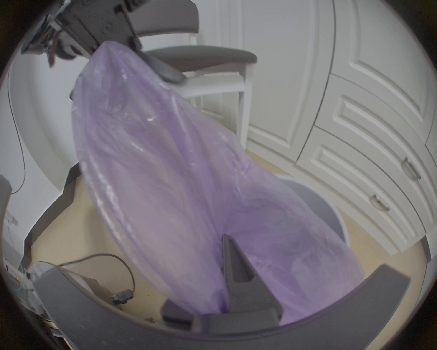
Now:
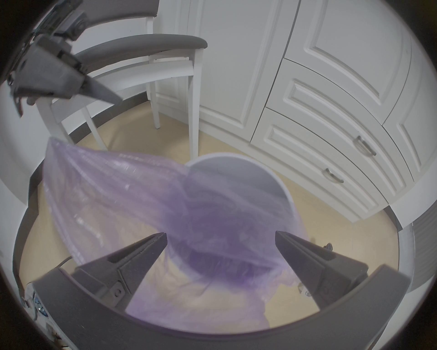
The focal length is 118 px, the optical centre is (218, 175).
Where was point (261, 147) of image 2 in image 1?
[308, 168]
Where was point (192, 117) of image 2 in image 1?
[241, 133]
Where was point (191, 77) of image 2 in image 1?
[242, 93]
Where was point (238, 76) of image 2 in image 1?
[285, 93]
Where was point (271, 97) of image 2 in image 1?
[320, 115]
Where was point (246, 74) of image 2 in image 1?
[293, 91]
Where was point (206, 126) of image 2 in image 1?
[252, 145]
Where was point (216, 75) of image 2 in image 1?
[262, 92]
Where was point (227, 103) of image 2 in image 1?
[274, 121]
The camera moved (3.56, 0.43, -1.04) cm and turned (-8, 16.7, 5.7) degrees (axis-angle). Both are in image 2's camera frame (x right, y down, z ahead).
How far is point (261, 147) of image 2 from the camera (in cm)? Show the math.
In image 1: (308, 168)
Lens distortion: too large to triangulate
Depth by eye: about 50.7 cm
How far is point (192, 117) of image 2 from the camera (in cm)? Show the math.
In image 1: (241, 133)
Lens distortion: too large to triangulate
Depth by eye: about 33.5 cm
